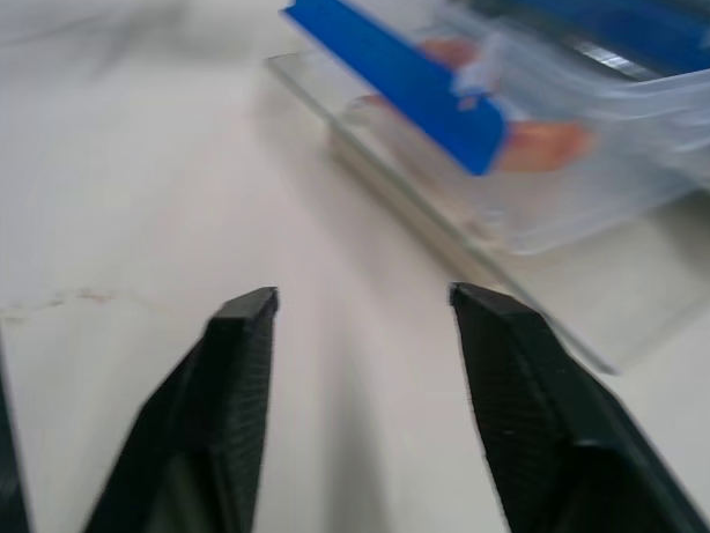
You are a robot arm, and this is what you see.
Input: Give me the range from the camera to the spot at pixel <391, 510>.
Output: 130 mm
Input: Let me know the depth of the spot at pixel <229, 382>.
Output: 67 mm
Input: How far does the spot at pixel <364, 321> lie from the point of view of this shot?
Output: 178 mm
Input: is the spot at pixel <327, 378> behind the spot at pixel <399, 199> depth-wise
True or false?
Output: False
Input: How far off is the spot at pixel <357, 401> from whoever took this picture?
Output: 154 mm
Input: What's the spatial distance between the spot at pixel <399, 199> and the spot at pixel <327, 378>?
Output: 97 mm
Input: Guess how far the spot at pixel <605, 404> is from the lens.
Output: 63 mm
